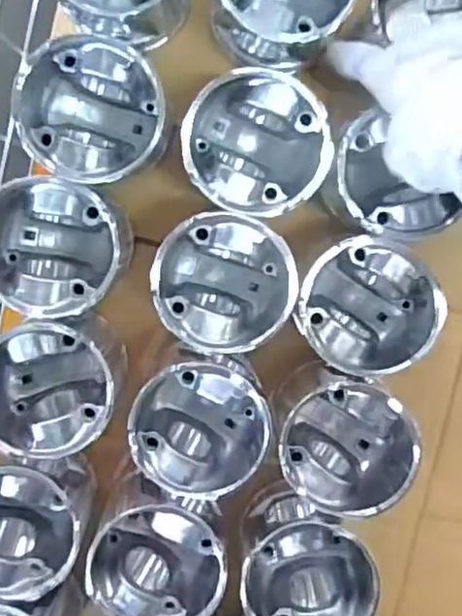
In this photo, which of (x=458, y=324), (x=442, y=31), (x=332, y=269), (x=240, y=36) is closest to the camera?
(x=442, y=31)

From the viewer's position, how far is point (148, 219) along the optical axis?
0.48 metres

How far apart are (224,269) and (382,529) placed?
10.22 inches

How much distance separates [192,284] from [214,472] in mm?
134

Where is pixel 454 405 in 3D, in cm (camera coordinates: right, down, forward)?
(18.2, 7.8, 52.4)

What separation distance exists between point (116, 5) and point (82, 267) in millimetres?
177

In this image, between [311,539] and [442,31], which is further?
[311,539]

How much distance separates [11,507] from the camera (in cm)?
48.2

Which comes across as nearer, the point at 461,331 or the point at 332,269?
the point at 332,269

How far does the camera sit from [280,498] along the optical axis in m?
0.49

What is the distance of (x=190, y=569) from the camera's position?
0.50 metres

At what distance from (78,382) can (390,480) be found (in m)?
0.24

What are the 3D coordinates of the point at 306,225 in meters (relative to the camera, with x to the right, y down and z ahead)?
(0.074, -0.081, 0.613)

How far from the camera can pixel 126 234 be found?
0.46 meters

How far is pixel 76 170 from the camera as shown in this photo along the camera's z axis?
39.9 cm

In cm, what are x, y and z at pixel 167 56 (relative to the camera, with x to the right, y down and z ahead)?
(-4.9, -19.2, 47.0)

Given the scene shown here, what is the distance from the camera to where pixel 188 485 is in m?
0.45

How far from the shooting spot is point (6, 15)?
38.1 cm

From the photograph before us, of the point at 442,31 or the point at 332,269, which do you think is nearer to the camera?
the point at 442,31

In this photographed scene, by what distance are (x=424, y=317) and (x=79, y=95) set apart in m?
0.29

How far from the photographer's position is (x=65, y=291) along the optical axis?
422 millimetres

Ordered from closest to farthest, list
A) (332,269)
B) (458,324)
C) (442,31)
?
(442,31) → (332,269) → (458,324)

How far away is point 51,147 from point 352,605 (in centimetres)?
37.8
